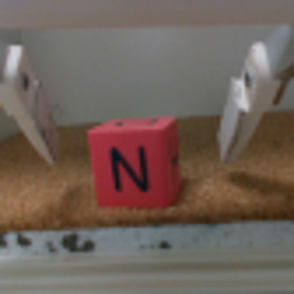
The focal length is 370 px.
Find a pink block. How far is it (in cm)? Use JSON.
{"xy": [134, 166], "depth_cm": 15.1}
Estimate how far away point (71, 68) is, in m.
0.422
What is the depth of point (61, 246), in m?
0.146
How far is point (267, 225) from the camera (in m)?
0.137
